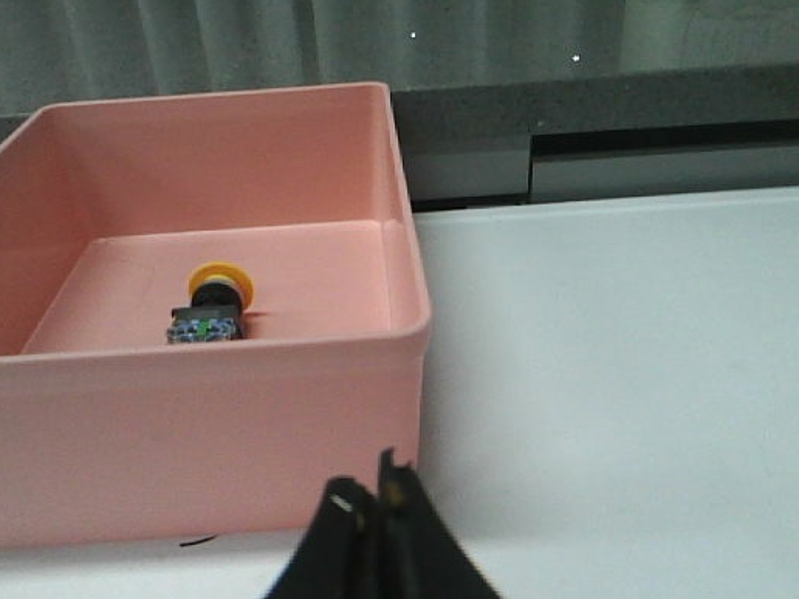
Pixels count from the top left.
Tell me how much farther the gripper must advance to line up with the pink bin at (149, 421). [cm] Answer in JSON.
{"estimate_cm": 15.4}
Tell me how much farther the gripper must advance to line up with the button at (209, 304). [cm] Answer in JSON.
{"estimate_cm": 30.9}
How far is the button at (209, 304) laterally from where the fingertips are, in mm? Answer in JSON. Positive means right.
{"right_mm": -90}
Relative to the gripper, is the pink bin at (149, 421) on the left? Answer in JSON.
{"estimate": true}
